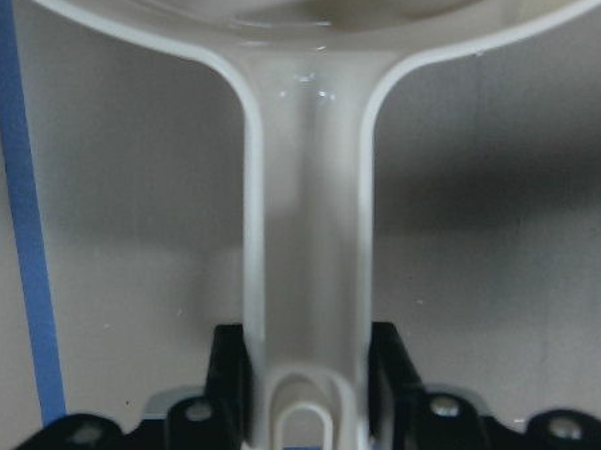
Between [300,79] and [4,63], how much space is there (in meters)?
0.114

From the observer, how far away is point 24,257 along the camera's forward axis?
8.67 inches

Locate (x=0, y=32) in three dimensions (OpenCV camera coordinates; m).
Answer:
(-0.100, -0.064, 0.199)

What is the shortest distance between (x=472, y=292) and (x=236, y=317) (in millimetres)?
88

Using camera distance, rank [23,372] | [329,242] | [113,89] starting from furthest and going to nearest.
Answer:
1. [23,372]
2. [113,89]
3. [329,242]

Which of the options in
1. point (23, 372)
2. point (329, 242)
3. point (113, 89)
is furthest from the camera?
point (23, 372)

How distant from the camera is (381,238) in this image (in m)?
0.228

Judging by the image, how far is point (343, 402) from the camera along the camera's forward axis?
14.8cm

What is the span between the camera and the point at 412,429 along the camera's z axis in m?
0.110

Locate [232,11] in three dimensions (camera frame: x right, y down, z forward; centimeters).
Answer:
(-2.2, -6.9, 19.9)

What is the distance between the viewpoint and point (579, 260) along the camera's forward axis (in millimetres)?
235

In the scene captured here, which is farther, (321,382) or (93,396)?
(93,396)

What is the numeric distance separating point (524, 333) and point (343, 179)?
132 mm

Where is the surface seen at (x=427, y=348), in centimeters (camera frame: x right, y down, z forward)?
(4.8, 4.6, 24.0)

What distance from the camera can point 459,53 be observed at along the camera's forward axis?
0.146 meters

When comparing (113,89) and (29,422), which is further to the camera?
(29,422)

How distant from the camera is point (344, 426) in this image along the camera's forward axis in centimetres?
14.8

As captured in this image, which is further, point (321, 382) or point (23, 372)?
point (23, 372)

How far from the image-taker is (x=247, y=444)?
14.1 cm

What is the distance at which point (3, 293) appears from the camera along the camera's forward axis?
0.732 ft

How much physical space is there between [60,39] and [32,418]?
144 millimetres

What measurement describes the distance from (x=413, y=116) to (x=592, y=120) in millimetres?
63
